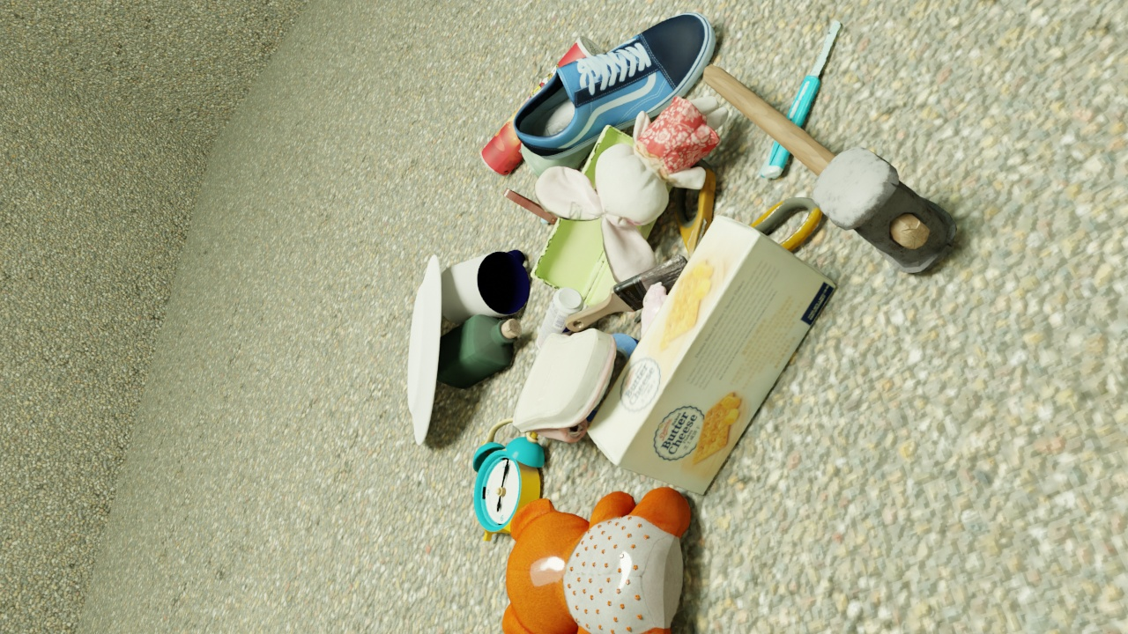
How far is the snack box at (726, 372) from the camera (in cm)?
64.7
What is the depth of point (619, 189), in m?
0.74
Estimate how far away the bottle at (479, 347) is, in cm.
97.4
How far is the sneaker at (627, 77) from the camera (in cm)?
87.5
